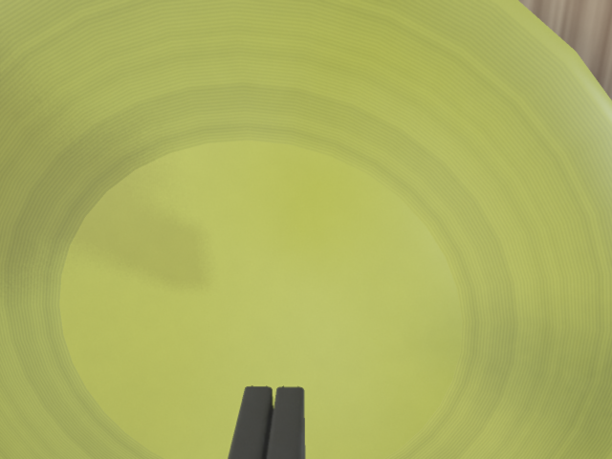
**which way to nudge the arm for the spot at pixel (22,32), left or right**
left

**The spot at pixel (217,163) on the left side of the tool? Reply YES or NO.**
YES

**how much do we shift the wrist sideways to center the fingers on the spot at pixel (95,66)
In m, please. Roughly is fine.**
left: 0.05 m

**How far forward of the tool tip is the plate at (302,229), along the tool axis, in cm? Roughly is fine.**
approximately 5 cm

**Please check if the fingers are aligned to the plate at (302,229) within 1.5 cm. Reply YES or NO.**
NO

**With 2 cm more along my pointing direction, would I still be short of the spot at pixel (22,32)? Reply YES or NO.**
YES

